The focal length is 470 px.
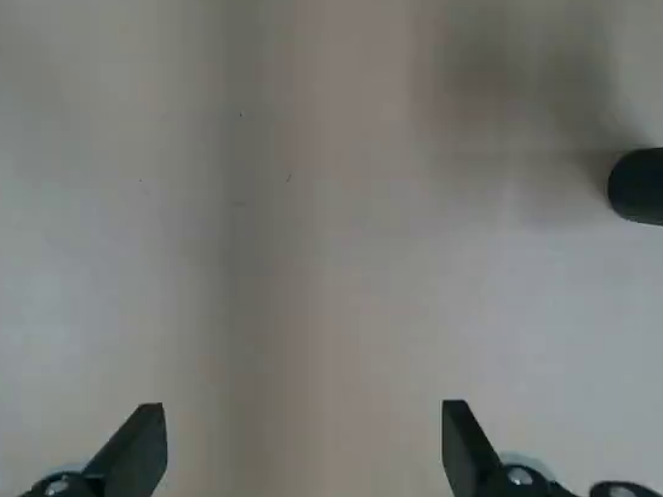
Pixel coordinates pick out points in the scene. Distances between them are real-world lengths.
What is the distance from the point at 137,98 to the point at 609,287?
2.179 ft

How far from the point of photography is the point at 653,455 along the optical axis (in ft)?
2.156

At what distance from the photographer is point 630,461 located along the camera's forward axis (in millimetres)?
659

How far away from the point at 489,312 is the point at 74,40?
0.638 m

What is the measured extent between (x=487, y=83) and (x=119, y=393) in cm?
64.1

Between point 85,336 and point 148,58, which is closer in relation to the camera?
point 148,58

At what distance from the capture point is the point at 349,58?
58.2 cm

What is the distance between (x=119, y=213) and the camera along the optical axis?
0.610 m

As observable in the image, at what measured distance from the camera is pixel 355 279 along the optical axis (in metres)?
0.623

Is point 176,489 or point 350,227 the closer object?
point 350,227

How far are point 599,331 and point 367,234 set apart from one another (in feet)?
1.122

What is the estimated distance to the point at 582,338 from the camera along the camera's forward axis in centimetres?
63.4

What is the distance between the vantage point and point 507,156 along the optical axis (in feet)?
1.964

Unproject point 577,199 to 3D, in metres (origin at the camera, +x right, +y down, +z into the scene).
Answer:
(0.321, -0.064, 0.606)

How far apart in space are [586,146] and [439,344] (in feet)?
1.054

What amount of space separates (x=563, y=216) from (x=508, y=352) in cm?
19.5

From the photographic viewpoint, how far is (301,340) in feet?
2.086

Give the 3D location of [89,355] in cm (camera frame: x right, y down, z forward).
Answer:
(-33.0, 14.6, 64.0)

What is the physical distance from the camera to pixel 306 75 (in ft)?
1.920

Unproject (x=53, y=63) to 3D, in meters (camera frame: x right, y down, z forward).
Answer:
(-0.350, -0.234, 0.584)

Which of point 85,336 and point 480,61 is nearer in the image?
point 480,61
